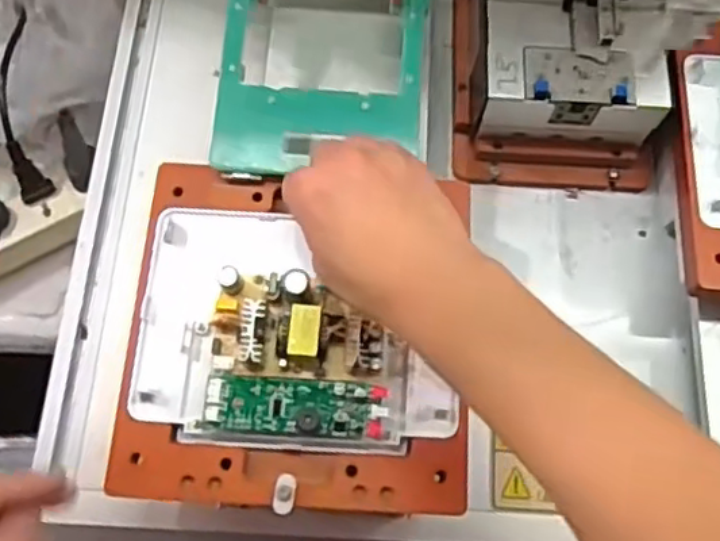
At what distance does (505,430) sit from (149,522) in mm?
271

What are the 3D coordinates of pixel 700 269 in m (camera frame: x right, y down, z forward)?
(0.213, -0.001, 0.487)

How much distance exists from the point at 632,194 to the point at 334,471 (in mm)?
294

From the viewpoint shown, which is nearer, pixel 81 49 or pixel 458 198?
pixel 458 198

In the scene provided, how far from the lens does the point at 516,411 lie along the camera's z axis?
324 millimetres

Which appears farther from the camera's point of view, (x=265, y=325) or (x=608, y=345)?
(x=608, y=345)

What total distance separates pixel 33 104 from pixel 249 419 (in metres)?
0.40

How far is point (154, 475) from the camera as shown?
1.471 ft

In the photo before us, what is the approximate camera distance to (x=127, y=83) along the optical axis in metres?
0.59

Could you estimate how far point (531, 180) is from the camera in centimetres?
56.4

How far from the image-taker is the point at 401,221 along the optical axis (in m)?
0.38

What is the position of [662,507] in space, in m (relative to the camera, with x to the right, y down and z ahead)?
(0.104, 0.081, 0.274)

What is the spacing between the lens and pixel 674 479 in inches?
10.75

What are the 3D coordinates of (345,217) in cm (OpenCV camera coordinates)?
(-0.7, -2.7, 39.2)

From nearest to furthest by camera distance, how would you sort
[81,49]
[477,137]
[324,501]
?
[324,501], [477,137], [81,49]

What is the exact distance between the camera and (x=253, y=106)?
489mm

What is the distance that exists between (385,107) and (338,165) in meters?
0.09

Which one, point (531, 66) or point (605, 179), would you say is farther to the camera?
point (605, 179)

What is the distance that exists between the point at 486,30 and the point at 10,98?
0.41 metres

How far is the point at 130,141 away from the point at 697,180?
15.58 inches

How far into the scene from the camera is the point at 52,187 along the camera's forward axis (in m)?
0.69

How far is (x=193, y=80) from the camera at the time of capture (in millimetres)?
601

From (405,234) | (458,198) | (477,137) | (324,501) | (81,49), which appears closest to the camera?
(405,234)
